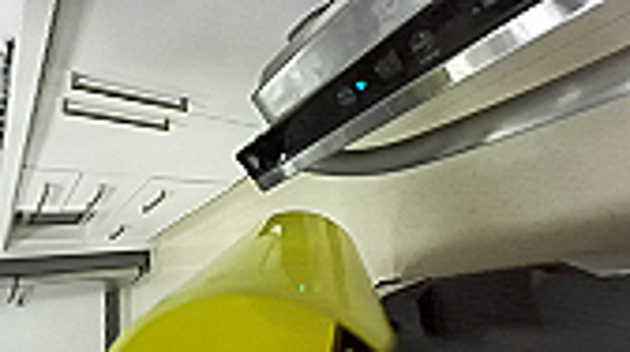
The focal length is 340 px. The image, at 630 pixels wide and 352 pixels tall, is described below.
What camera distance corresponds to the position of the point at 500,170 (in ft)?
2.590

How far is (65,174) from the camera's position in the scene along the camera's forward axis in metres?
1.123

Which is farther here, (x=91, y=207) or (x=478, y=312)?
(x=91, y=207)

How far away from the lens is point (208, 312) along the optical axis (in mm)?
114

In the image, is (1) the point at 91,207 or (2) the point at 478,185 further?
(1) the point at 91,207

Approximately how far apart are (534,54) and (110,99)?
0.968 m

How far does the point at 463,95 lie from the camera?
868 millimetres

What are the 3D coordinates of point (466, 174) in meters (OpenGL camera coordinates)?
(0.380, 0.005, -0.844)

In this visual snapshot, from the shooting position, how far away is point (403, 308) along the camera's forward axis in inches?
25.41

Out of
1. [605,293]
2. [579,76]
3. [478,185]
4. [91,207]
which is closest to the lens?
[579,76]

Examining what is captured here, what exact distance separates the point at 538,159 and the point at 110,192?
4.773 feet

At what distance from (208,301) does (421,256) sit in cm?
88.1

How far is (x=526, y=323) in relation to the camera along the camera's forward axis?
1.705 ft

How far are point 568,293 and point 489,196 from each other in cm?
36.8

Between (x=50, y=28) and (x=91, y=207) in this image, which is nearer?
(x=50, y=28)

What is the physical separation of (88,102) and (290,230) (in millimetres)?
839

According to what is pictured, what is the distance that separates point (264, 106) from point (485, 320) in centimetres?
52.2

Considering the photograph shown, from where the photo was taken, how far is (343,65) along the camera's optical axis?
11.62 inches

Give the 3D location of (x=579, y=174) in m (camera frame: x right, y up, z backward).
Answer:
(0.535, 0.004, -0.682)

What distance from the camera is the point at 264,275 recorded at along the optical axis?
0.305ft

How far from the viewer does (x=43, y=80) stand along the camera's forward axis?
0.688 meters

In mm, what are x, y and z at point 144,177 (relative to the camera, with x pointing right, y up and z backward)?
(-635, -7, -1266)

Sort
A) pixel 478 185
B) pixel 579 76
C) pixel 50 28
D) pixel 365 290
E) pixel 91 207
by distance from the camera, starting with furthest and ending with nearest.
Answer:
pixel 91 207, pixel 478 185, pixel 50 28, pixel 579 76, pixel 365 290
